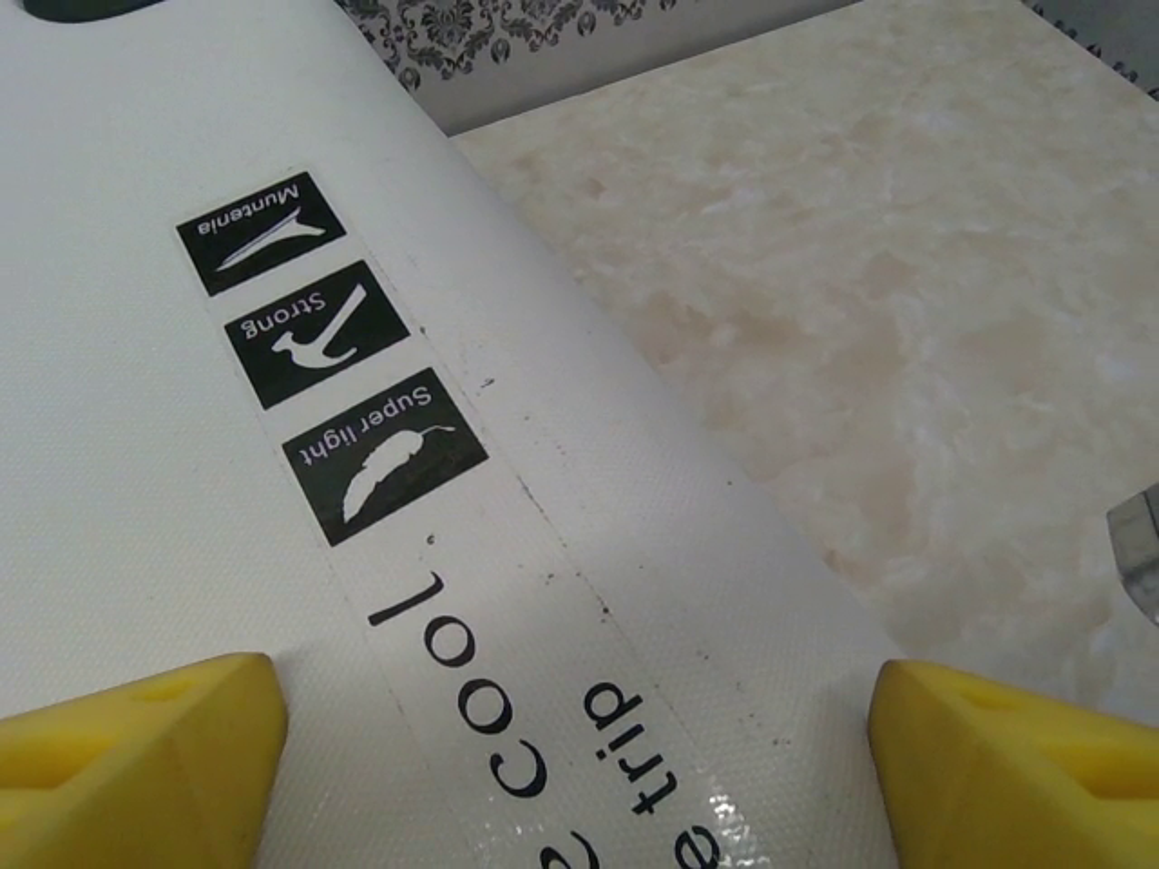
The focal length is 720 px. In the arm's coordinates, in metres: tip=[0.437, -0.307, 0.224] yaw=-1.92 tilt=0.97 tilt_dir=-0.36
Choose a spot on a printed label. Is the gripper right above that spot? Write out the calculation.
Printed label: at (319, 330)
Spot straight below the gripper: (573, 700)
Offset right in the picture ~ -0.042 m
Offset up in the picture ~ 0.058 m
Picture right, in the arm's axes = (cos(yaw), sin(yaw)) = (cos(-1.92), sin(-1.92)) = (-0.342, -0.940)
Picture up, in the arm's axes = (-sin(yaw), cos(yaw)) = (0.940, -0.342)
Move = offset right * picture right + offset up * picture up = -0.042 * (-0.342, -0.940) + 0.058 * (0.940, -0.342) = (0.069, 0.020) m
Target = tip + move = (0.437, -0.307) + (0.069, 0.020) = (0.506, -0.287) m
Length of the move = sqrt(0.069**2 + 0.020**2) = 0.072 m
Lined up (within 0.02 m)? 0.072 >= 0.02, so no
